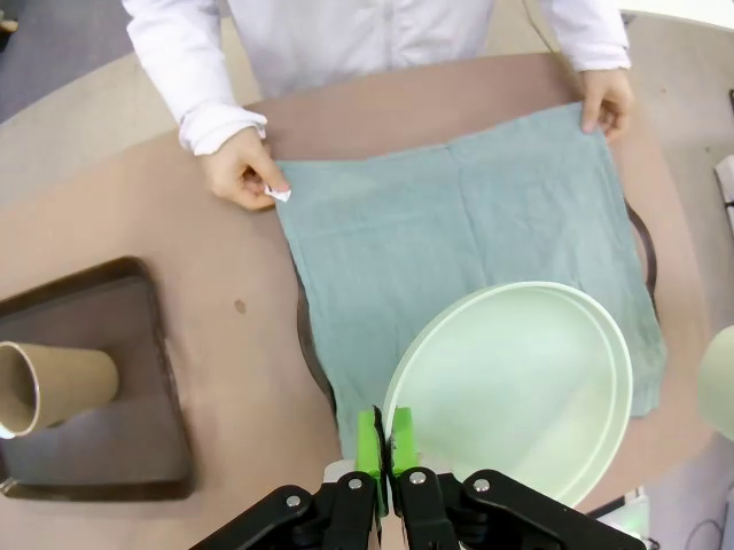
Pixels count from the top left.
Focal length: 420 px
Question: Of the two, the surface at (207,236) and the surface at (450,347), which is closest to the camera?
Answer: surface at (450,347)

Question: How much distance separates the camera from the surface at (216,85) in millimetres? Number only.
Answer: 385

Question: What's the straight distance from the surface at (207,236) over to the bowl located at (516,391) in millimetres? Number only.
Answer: 365

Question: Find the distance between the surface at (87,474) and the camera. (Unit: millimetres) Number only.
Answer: 386

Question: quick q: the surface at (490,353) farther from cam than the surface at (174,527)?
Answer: No

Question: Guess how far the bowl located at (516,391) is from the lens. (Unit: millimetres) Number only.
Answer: 172

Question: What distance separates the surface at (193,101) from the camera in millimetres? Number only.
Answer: 380

